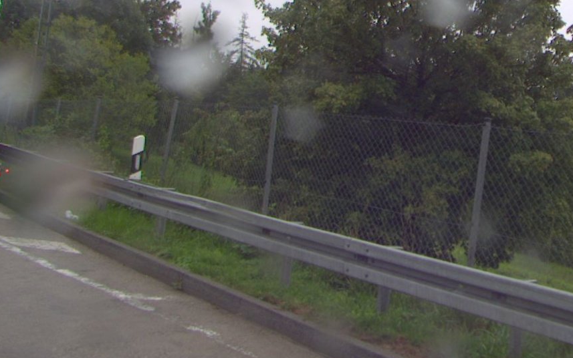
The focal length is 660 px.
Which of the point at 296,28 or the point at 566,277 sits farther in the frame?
the point at 566,277

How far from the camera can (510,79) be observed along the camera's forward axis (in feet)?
46.7

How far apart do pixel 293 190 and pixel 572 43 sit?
6.78 metres

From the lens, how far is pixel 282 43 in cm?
1457

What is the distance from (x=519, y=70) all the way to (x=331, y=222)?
4.96 m

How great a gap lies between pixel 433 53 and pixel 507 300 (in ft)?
76.1

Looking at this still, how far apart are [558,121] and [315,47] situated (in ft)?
16.8

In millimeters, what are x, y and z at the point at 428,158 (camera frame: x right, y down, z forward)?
(2829, -390, 12824)

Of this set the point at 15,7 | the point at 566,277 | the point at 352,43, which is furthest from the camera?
the point at 15,7

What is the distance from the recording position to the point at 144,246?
327 inches

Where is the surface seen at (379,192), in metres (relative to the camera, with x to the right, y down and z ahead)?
(1.78, 0.23, 12.46)

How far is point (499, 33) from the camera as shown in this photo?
14594mm

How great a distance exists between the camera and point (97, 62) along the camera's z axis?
39.1 meters

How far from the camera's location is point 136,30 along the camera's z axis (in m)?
46.3

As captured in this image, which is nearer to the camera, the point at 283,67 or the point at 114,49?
the point at 283,67

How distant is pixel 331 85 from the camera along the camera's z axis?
1476 cm

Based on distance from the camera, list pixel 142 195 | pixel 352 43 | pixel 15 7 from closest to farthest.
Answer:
pixel 142 195
pixel 352 43
pixel 15 7

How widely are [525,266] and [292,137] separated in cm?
2787

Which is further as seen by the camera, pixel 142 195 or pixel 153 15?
pixel 153 15

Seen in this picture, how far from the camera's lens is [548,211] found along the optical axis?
1481cm

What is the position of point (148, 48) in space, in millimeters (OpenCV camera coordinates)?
(-8902, -8424, 46320)

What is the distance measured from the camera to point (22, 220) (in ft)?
34.5

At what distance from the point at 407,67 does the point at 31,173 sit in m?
7.74
